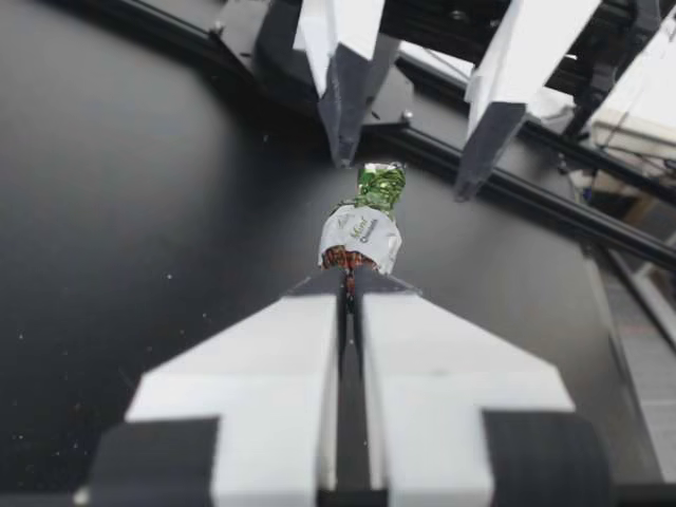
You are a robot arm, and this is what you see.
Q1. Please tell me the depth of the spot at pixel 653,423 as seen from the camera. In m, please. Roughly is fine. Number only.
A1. 0.50

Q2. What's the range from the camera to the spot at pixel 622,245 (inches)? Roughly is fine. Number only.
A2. 27

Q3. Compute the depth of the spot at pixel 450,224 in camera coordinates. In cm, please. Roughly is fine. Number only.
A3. 57

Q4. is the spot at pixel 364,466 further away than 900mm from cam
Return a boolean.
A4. False

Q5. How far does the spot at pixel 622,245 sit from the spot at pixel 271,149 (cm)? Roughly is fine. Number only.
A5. 37

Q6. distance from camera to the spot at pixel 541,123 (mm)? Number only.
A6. 802

